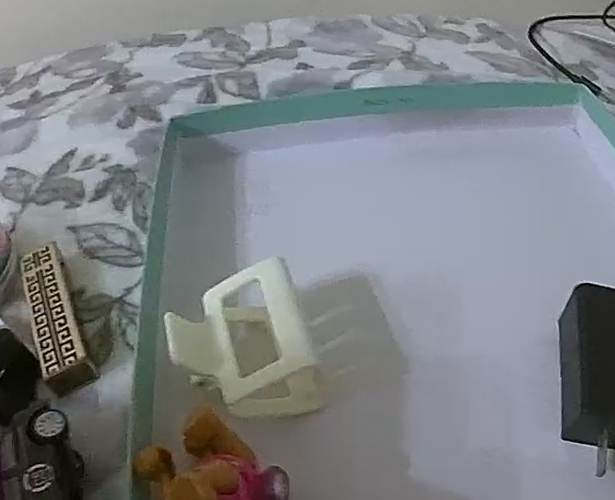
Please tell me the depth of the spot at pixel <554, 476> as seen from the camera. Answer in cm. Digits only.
16.8
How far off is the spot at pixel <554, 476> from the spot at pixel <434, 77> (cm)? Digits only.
25.7
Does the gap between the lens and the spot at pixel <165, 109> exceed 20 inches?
no
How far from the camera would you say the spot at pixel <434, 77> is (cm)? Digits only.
34.6
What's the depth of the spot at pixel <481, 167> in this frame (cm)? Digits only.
27.9
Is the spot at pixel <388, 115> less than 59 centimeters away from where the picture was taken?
yes
